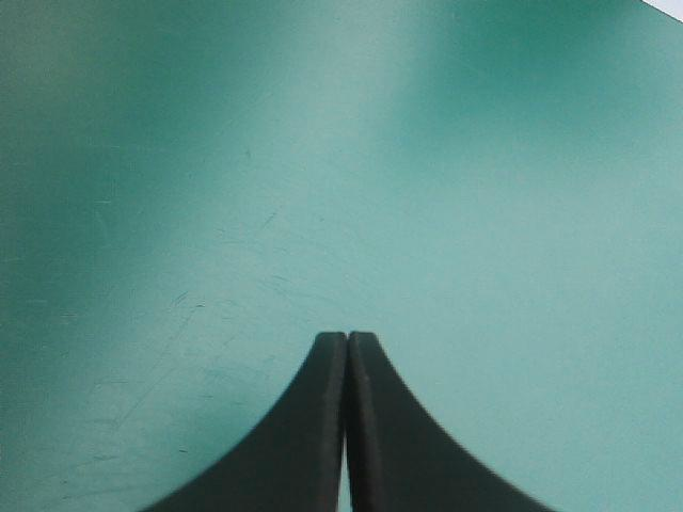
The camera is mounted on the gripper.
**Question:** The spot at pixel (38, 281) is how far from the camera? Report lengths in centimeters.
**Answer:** 33.6 centimeters

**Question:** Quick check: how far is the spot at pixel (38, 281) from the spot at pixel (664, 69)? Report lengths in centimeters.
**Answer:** 58.2 centimeters

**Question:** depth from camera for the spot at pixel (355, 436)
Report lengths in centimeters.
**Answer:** 9.2 centimeters

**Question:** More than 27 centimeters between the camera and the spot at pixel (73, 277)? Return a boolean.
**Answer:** true

